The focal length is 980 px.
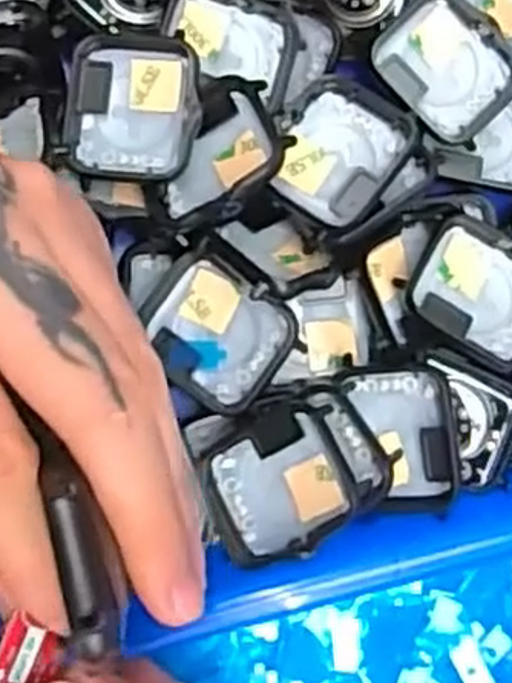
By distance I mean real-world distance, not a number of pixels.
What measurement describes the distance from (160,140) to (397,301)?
0.09 metres

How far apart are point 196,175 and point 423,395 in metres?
0.09

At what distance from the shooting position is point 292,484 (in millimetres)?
295

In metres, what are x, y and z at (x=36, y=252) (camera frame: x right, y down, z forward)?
(-0.042, -0.017, 0.186)

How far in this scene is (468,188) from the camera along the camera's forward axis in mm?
304

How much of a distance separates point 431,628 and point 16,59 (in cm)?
21.3

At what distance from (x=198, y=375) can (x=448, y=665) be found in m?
0.12

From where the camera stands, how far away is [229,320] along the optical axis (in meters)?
0.30

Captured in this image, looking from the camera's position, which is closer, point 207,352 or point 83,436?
point 83,436

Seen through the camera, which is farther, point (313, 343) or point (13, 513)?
point (313, 343)

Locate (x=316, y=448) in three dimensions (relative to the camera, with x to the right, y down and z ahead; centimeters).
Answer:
(1.8, 3.0, 29.0)

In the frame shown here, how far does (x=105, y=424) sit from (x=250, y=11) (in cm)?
16.5

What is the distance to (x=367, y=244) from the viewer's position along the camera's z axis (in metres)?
0.29

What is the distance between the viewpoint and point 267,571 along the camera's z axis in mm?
295

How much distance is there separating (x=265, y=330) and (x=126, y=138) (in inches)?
2.77

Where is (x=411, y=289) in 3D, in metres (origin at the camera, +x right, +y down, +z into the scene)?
(0.047, -0.016, 0.295)

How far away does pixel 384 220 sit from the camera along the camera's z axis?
0.29 meters

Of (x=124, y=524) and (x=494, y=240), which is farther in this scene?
(x=494, y=240)

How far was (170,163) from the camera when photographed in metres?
0.28

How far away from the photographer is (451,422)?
11.58 inches

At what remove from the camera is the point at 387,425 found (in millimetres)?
302
